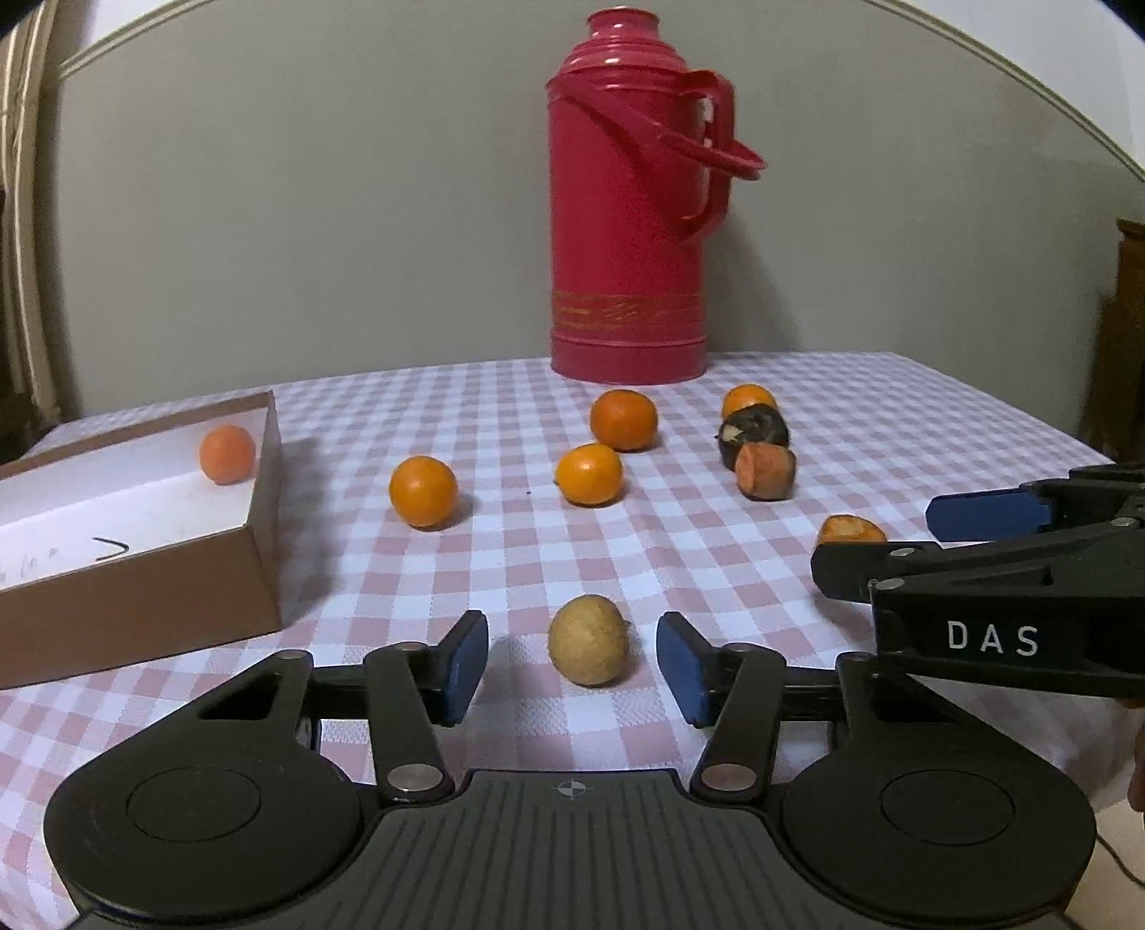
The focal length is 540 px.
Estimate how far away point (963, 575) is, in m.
0.091
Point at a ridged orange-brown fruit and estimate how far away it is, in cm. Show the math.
Pixel: (590, 473)
Endpoints: (558, 485), (622, 465)
Apparent size = √((622 - 558)² + (485 - 465)²) = 67 px
Actual size ≈ 3.3 cm
Depth = focal length · actual size / apparent size = 540 · 3.3 / 67 = 26.6 cm
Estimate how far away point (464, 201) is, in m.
0.510
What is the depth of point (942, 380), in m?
0.511
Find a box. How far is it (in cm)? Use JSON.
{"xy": [188, 547], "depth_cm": 15.1}
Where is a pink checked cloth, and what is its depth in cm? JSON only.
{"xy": [884, 434], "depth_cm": 35.3}
